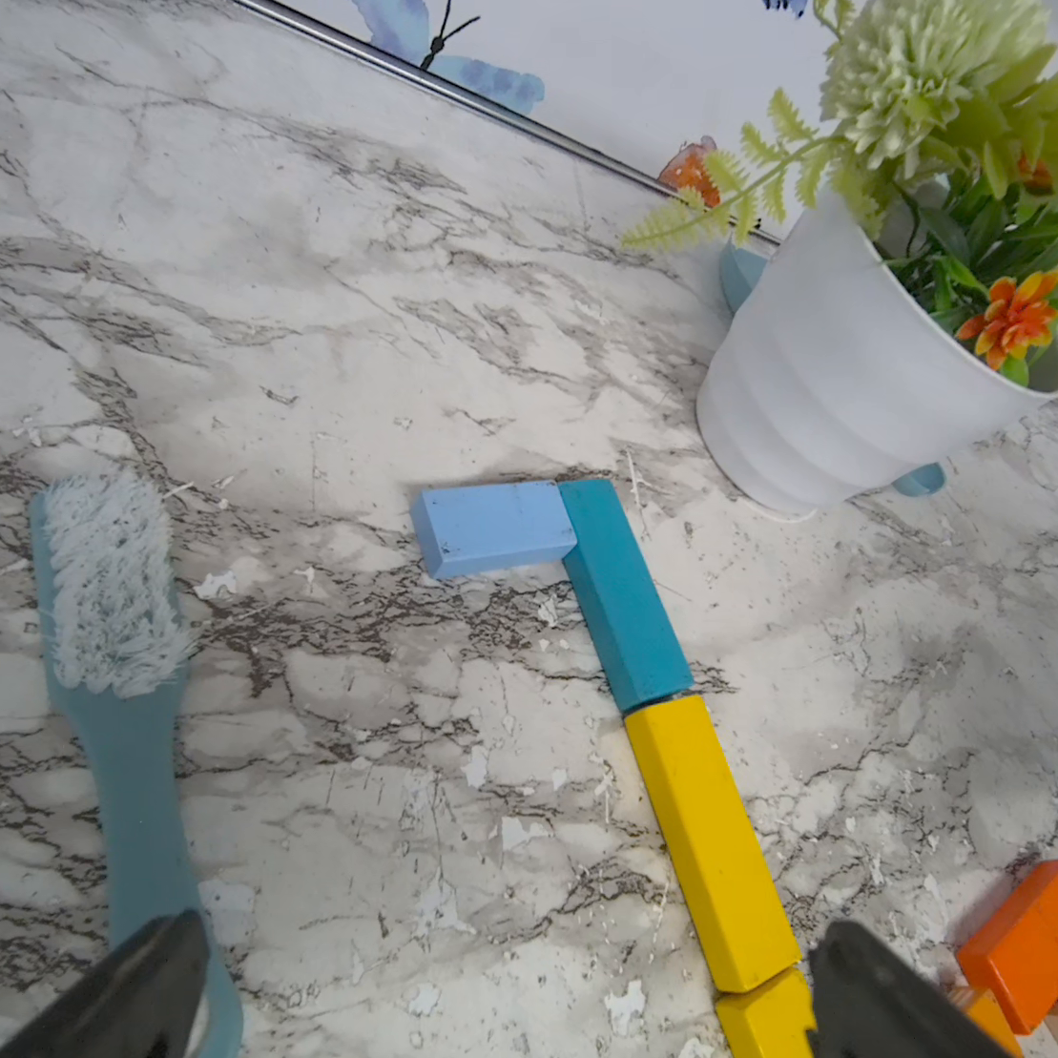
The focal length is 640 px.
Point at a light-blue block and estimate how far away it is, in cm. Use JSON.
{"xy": [486, 528], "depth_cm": 24.3}
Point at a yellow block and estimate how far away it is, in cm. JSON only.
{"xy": [740, 921], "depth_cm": 21.7}
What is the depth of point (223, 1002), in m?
0.165
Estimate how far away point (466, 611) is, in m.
0.243
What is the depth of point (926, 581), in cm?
37.0
